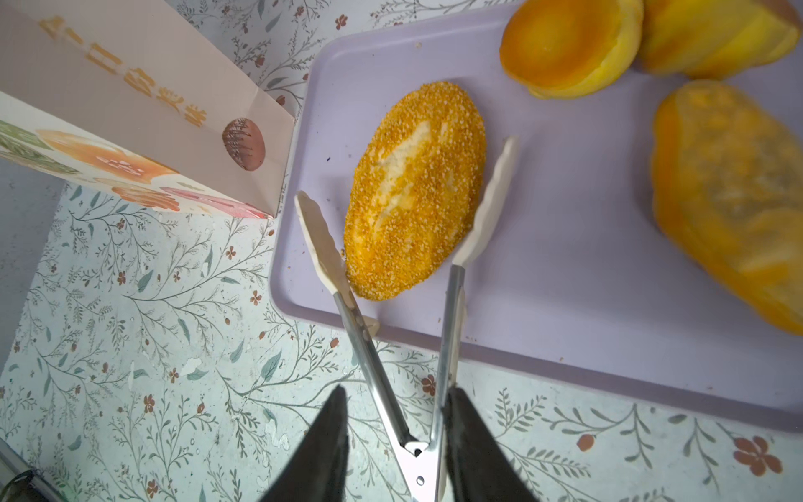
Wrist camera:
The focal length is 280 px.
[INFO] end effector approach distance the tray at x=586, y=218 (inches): 4.7
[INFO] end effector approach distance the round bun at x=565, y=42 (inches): 5.6
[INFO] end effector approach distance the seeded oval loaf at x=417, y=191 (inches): 4.5
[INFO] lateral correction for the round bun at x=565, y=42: right
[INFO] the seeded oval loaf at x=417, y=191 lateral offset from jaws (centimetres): 1.4 right
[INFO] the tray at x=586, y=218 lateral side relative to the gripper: right
